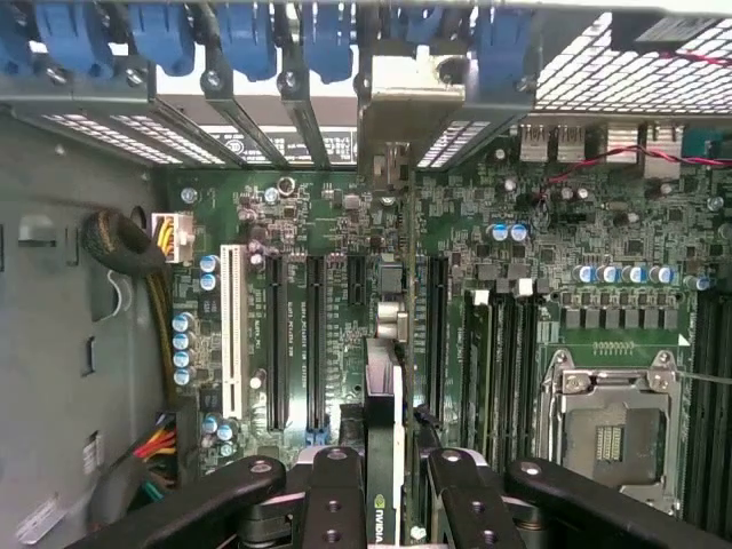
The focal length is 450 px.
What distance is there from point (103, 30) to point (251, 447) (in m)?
0.196

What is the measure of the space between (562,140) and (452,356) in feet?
0.388

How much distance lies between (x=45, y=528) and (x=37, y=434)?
3.3 centimetres

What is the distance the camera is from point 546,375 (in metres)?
0.237

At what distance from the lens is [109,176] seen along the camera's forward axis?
18.6 centimetres

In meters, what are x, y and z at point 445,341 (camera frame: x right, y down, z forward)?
(0.042, 0.032, 0.233)

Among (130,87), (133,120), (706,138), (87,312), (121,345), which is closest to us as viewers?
(130,87)

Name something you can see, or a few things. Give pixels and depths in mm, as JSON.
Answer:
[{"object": "gpu", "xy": [386, 378], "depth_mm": 133}, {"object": "processor socket", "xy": [607, 436], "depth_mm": 239}]

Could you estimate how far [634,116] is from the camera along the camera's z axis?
19.1cm

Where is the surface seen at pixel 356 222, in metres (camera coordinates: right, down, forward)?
(-0.004, -0.029, 0.230)

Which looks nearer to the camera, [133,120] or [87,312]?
[133,120]

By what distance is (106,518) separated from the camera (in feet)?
0.557

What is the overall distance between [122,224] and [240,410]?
10.3 centimetres

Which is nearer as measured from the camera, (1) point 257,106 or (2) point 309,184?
(1) point 257,106

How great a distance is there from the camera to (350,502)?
3.34 inches

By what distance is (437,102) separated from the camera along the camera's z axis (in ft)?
0.387

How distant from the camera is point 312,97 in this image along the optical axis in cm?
12.3

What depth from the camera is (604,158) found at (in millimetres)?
201
